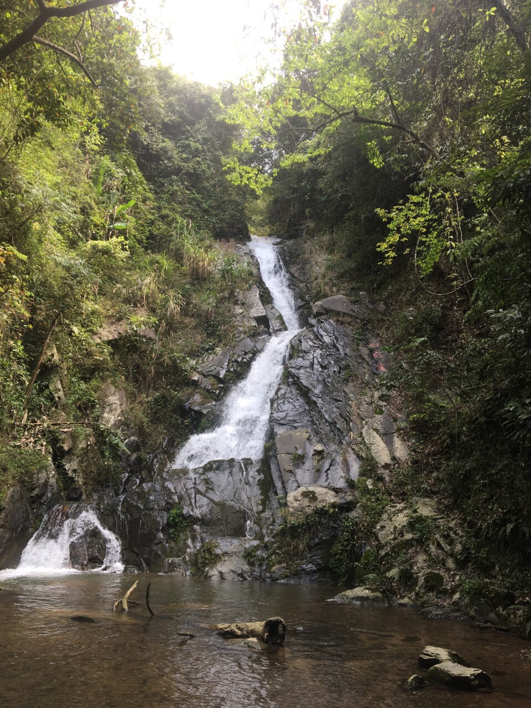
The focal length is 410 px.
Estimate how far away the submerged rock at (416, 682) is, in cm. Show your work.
Edges: (404, 682), (425, 682)
Physical size: about 16.0 cm
Size in the image = 425 - 404 = 21 px
Depth = focal length * physical size / size in the image = 410 * 16.0 / 21 = 312.4 cm
